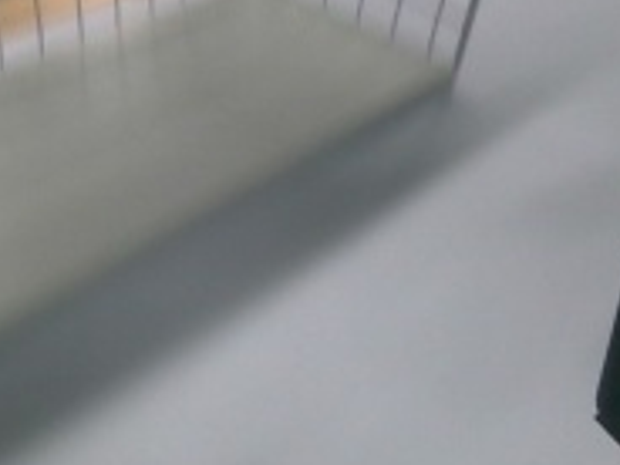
> Estimate the camera's range to pixel (92, 170). [m] Use a full sentence.
Seen from the camera, pixel (92, 170) lies at a depth of 0.311 meters.
> Which one is closer to the lens, pixel (520, 82) or pixel (284, 318), in this image? Use a full sentence.
For pixel (520, 82) versus pixel (284, 318), closer to the camera is pixel (284, 318).
> Checking: how far is pixel (453, 321) from pixel (385, 139) in m? Use a full sentence.
A straight line from pixel (453, 321) to pixel (385, 139) would be 0.122 meters long.
> Work out how much farther pixel (385, 139) lies from the camera than pixel (244, 342) does. [m] Use a full sentence.
With pixel (244, 342) set to zero depth, pixel (385, 139) sits at 0.113 meters.
> Check: pixel (453, 321) nearer than 0.53 meters to camera? Write 1 for yes and 0 for no.
1
> Find the depth of pixel (28, 267). [m] Use a full sentence.
In this image, the depth of pixel (28, 267) is roughly 0.261 meters.
> What's the length of the vector from pixel (284, 318) to pixel (520, 82) in m? Use a full sentence.
The estimated distance from pixel (520, 82) to pixel (284, 318) is 0.235 meters.
